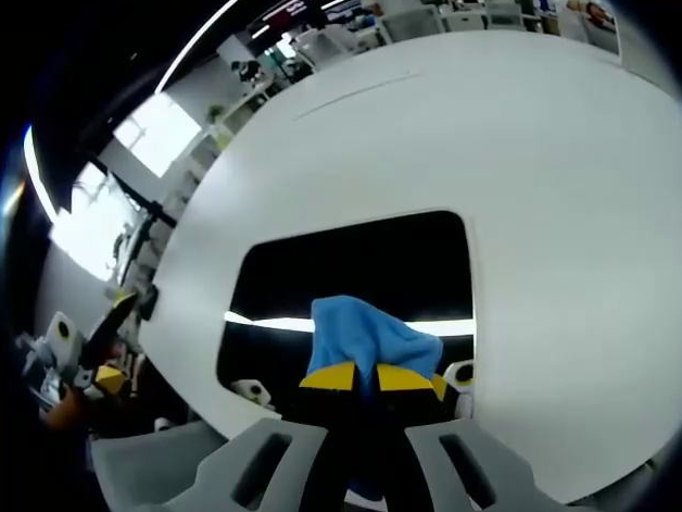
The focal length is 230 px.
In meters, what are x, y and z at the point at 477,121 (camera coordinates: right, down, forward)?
(0.147, -0.151, 0.188)

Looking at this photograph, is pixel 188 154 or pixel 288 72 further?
pixel 188 154

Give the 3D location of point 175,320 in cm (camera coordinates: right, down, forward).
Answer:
(-28.4, 10.6, 30.5)

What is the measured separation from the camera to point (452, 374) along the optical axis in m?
0.101

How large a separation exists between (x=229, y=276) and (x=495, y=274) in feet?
0.903

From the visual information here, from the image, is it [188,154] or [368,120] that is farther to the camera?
[188,154]

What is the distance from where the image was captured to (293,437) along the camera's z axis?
0.051 m

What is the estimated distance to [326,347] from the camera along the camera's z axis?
11.5 cm

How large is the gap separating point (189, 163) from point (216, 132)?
0.965 m

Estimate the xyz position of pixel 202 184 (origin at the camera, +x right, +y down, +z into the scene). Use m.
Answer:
(-0.477, -0.246, 0.656)

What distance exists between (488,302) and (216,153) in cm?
470.6

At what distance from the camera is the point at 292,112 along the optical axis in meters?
0.524

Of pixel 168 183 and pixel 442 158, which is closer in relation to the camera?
pixel 442 158

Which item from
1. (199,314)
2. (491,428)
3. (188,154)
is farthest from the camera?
(188,154)

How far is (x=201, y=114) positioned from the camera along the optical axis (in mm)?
3613

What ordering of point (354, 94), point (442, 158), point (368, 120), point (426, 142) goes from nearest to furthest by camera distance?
point (442, 158), point (426, 142), point (368, 120), point (354, 94)

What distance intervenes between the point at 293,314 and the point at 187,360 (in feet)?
0.674

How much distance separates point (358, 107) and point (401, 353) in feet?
1.259

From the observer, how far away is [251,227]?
288 mm

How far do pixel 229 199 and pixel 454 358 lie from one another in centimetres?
43.6

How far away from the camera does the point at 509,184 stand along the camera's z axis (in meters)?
0.138

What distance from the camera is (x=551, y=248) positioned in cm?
10.2

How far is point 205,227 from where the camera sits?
0.401 metres
